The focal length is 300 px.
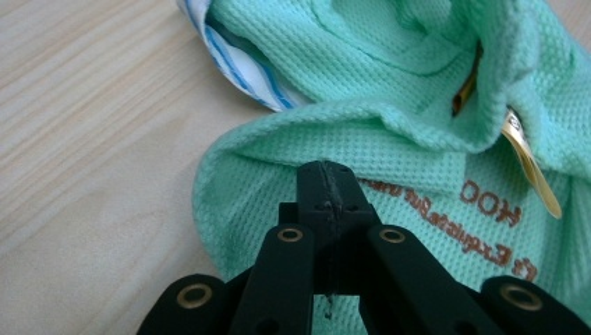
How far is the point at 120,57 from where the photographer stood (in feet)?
0.411

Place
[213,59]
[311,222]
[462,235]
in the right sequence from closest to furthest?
[311,222] → [462,235] → [213,59]

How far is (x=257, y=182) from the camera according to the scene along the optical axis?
9.6 centimetres

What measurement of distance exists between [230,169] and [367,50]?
7.2cm

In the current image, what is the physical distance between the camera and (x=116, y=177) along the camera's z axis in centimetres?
11.1

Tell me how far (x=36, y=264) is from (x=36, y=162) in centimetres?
3.6

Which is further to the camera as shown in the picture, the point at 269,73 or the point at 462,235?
the point at 269,73

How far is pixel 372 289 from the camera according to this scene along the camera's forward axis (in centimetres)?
6.8

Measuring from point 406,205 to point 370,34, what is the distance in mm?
73

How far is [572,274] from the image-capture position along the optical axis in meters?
0.097

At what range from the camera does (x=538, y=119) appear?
0.351 ft

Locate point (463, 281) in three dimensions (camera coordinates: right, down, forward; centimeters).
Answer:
(5.2, 3.5, 9.4)

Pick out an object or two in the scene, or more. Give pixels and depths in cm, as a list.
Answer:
- small gold tag (530, 161): 11.5 cm

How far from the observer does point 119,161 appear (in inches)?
4.43

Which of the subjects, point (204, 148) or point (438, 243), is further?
point (204, 148)

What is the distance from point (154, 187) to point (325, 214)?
0.227 ft

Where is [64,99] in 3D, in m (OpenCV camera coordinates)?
(-0.091, -0.027, 0.118)

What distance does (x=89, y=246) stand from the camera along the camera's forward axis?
10.3 cm
